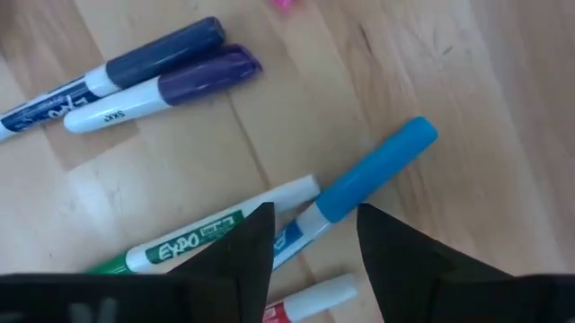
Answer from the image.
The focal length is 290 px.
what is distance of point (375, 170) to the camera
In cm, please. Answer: 9.9
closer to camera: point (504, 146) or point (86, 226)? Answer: point (504, 146)
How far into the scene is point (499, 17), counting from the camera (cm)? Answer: 8.8
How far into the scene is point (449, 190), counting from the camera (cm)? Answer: 10.1
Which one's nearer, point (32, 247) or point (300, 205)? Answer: point (300, 205)
